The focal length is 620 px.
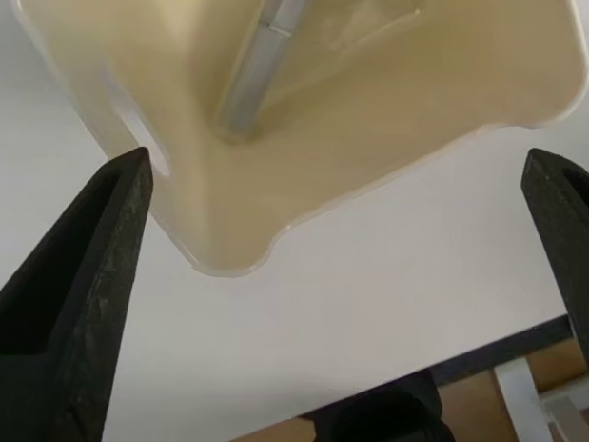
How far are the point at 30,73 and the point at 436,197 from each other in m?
0.20

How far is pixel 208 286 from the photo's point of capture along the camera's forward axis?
1.088 ft

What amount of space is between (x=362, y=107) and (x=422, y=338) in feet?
0.54

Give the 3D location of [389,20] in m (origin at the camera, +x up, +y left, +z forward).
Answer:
(0.089, -0.043, 0.270)

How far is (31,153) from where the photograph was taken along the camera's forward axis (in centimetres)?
29.1

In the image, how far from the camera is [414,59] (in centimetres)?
25.3

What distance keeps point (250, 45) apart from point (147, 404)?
22.1cm

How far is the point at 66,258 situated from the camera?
10.0 cm

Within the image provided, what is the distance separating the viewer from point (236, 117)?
27.4 cm

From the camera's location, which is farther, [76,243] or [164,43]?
[164,43]

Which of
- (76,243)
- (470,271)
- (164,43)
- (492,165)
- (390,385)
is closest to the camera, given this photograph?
(76,243)

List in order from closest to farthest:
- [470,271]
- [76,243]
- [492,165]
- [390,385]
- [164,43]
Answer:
[76,243] < [164,43] < [492,165] < [470,271] < [390,385]

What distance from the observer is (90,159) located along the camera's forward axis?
0.29m

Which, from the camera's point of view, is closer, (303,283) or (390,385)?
(303,283)

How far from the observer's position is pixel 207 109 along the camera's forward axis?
0.921 feet

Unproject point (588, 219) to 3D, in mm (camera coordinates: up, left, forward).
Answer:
(0, -51, 106)

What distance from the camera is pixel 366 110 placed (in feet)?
0.78

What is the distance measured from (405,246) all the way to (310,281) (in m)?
0.05

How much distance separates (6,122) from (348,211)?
0.17m

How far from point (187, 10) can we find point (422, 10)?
4.05 inches

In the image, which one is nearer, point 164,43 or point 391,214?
point 164,43

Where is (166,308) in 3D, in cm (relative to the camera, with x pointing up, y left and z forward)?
(-4.7, 7.0, 33.6)

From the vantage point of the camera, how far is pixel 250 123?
0.28m
